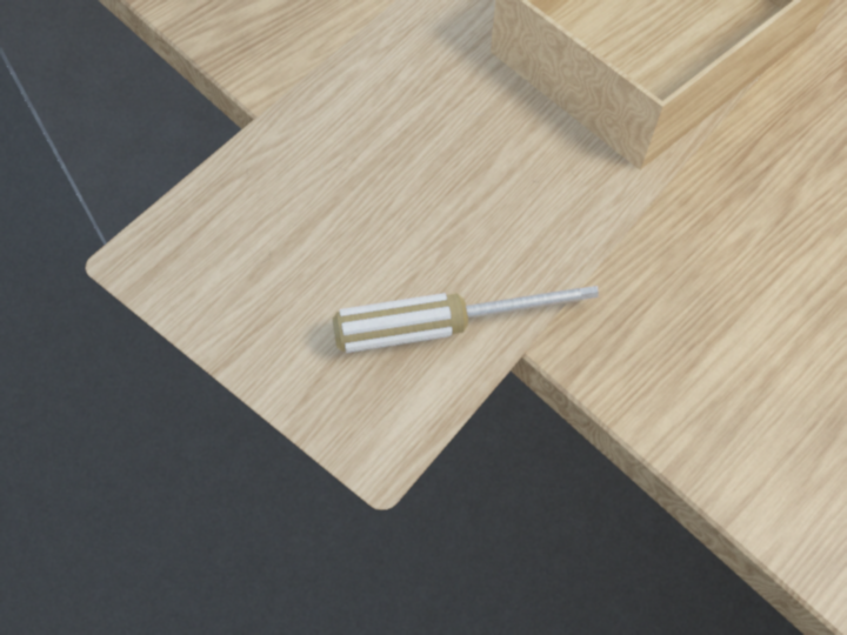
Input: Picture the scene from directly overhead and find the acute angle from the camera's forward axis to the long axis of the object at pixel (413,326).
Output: 79 degrees
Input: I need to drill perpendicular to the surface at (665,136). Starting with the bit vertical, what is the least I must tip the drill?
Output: 90 degrees
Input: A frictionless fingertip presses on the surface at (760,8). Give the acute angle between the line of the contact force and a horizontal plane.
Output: 90 degrees
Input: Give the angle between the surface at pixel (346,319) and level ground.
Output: 9 degrees
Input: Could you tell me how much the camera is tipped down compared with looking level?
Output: 61 degrees
